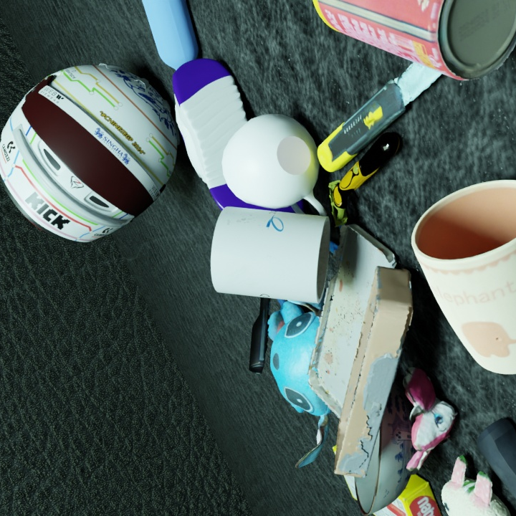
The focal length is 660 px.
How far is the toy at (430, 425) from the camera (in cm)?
64.0
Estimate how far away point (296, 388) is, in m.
0.786
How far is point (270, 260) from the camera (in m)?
0.603
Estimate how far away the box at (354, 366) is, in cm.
64.0
